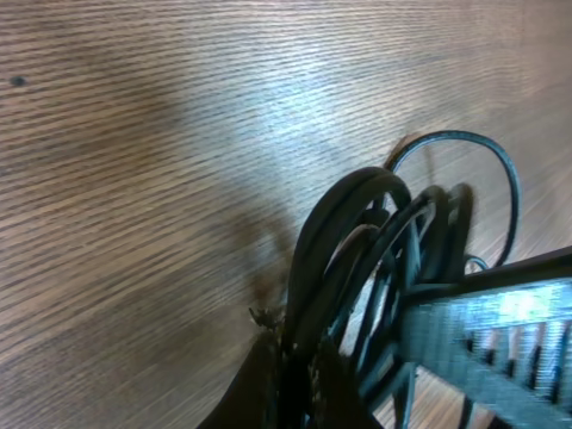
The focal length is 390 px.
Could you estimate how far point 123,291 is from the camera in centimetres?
13.9

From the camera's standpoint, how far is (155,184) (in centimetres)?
14.1

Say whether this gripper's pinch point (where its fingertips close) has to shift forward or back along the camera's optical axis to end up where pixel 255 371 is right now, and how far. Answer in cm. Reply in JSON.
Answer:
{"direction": "back", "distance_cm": 2.3}

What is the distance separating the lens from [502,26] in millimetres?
300

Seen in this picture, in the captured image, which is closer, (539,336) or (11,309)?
(539,336)

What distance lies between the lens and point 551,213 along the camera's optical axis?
0.458 meters

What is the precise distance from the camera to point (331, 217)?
0.350 ft

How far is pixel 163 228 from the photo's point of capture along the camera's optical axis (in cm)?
14.5

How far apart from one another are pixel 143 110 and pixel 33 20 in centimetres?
3.8

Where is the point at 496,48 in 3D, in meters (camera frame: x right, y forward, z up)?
(0.167, 0.300, 0.132)

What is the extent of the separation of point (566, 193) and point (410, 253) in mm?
498

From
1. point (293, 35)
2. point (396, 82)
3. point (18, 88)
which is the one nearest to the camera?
point (18, 88)

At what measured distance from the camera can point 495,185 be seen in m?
0.335

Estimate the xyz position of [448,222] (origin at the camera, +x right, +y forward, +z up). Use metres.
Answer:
(0.052, 0.121, -0.002)

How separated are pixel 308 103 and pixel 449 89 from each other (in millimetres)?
135

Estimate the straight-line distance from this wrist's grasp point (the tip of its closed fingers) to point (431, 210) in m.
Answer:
0.062

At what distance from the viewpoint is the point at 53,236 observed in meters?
0.122

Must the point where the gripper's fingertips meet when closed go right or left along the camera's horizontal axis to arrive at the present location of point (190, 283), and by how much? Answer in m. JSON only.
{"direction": "left", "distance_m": 0.040}

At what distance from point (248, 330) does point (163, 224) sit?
6.6 cm

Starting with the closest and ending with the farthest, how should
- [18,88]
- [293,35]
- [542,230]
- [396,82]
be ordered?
[18,88] < [293,35] < [396,82] < [542,230]

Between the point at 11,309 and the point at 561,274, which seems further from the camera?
the point at 11,309

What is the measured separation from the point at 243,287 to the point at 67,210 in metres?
0.078

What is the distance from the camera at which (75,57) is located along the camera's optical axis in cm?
11.9

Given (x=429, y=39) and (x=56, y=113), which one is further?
(x=429, y=39)

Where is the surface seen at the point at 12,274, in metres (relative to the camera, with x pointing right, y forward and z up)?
(-0.082, 0.117, -0.018)

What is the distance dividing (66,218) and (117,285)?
0.095 ft

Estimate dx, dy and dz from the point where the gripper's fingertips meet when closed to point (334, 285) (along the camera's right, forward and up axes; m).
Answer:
(0.011, 0.003, 0.016)
